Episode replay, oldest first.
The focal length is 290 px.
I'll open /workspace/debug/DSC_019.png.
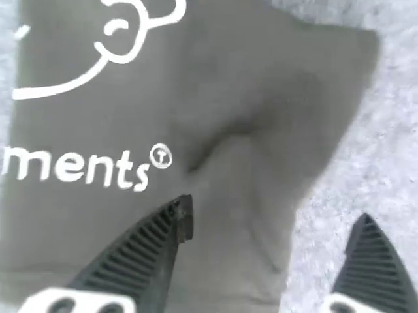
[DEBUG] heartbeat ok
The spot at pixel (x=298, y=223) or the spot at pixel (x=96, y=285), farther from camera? The more distant is the spot at pixel (x=298, y=223).
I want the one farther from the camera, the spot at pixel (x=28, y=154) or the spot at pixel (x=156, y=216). The spot at pixel (x=28, y=154) lies farther out.
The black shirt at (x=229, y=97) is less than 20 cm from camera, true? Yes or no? Yes
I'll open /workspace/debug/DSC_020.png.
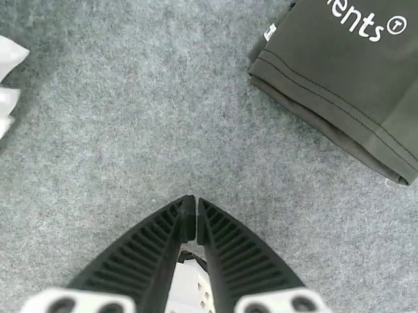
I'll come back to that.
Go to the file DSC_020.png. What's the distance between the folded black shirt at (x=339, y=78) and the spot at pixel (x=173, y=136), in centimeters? They're about 12.6 cm apart.
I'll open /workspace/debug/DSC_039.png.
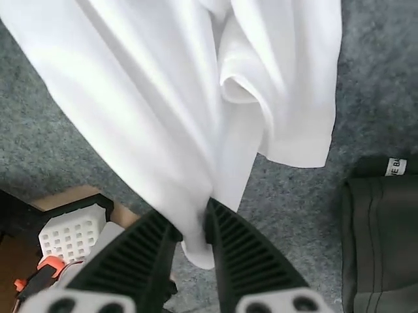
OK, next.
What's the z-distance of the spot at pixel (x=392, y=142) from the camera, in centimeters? The depth is 19.4 cm.
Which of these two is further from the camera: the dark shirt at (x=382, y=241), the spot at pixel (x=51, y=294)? It's the dark shirt at (x=382, y=241).
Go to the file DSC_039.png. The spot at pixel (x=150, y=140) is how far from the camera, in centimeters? 12.7 cm, roughly.
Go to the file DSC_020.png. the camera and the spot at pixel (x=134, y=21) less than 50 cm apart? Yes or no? Yes
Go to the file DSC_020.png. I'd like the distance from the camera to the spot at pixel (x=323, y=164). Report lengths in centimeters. It's roughly 23.7 cm from the lens.
